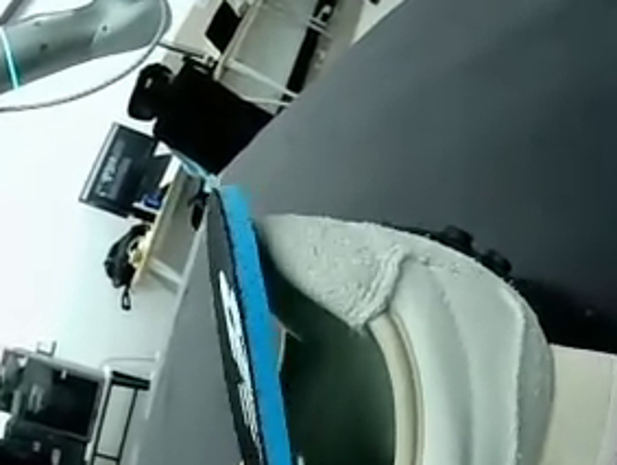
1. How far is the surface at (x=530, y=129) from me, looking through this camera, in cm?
Maybe 20.1cm.
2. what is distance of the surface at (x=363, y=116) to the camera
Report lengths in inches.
It's 15.5in away.
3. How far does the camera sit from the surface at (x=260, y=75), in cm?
Estimated at 329.3cm.
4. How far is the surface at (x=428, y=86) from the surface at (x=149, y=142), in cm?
296.5cm or so.
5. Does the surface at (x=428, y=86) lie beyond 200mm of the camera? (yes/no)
Yes
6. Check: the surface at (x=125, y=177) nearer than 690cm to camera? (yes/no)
Yes
